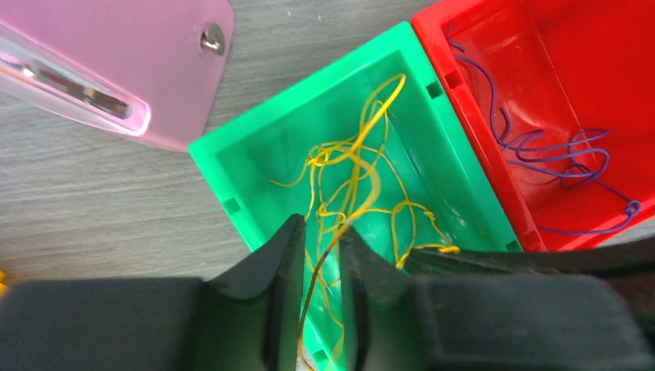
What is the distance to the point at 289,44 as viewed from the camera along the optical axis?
22.8 cm

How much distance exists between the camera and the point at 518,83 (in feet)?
0.77

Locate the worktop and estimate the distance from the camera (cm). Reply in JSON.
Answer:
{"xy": [93, 201], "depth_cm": 23.5}

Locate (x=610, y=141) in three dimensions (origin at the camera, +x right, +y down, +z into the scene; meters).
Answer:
(0.191, -0.030, 0.223)

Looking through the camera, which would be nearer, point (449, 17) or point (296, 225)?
point (296, 225)

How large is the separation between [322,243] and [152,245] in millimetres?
123

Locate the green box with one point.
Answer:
(256, 154)

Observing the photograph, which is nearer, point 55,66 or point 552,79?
point 55,66

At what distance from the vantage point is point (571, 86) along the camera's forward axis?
22.8 cm

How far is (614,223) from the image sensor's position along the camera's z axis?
201mm

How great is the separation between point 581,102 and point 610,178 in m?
0.06

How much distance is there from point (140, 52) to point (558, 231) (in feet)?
0.84

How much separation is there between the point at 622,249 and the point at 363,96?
0.445 ft

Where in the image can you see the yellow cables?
(358, 162)

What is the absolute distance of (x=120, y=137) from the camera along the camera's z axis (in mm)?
231

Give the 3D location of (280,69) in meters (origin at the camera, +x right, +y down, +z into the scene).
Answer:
(-0.032, -0.081, 0.230)

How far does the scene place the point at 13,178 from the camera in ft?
0.76

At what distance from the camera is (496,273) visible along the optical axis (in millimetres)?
133

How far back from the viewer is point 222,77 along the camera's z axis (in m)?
0.23

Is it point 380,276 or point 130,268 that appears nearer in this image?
point 380,276
